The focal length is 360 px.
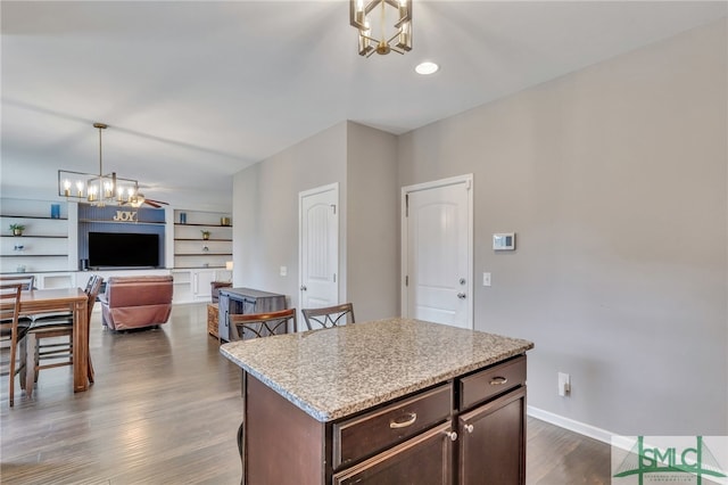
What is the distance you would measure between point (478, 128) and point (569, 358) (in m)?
2.09

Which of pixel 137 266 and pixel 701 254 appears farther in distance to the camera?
pixel 137 266

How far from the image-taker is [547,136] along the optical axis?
2.84 m

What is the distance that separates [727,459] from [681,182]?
163 centimetres

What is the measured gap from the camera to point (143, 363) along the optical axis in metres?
4.28

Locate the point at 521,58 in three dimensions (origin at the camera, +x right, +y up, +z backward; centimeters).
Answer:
(111, 130, -252)

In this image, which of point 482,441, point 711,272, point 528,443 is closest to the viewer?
point 482,441

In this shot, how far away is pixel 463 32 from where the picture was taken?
7.30 feet

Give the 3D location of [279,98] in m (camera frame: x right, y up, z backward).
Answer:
(-0.76, 1.29, -3.20)

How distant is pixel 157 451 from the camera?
7.88 ft

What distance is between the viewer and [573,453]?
7.80 feet

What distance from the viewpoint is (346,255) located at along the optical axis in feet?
12.1

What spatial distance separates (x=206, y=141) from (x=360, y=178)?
2.08 m

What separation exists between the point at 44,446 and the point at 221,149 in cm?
354

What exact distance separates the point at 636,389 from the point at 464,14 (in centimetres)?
261

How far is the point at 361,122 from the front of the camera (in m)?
3.77

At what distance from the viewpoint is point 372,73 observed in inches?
108

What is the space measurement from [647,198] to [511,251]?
1.00 meters

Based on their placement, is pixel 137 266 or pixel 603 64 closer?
pixel 603 64

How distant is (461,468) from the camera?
142 centimetres

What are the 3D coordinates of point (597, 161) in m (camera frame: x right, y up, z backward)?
(1.68, 0.58, -2.56)

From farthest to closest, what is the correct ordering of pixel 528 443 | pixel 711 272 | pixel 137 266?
1. pixel 137 266
2. pixel 528 443
3. pixel 711 272

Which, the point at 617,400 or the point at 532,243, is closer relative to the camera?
the point at 617,400
